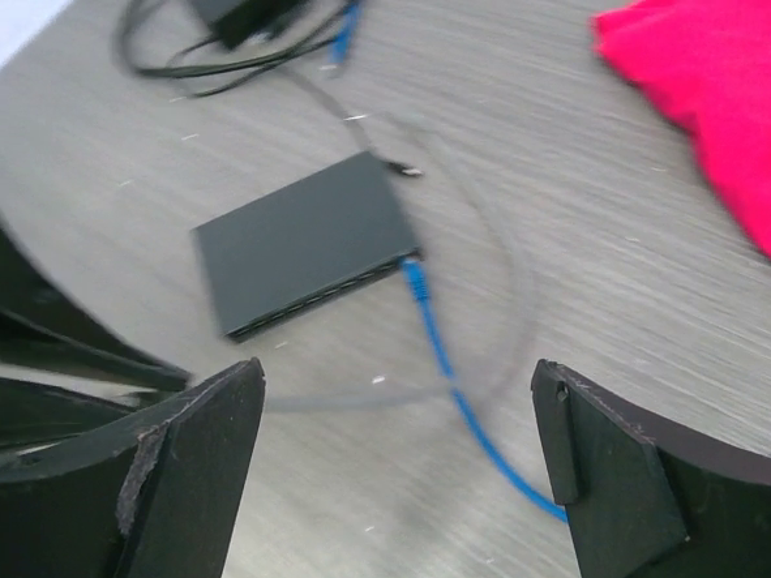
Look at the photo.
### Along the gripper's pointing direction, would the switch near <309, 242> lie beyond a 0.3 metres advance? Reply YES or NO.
NO

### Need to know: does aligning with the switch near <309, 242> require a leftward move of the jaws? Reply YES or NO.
YES

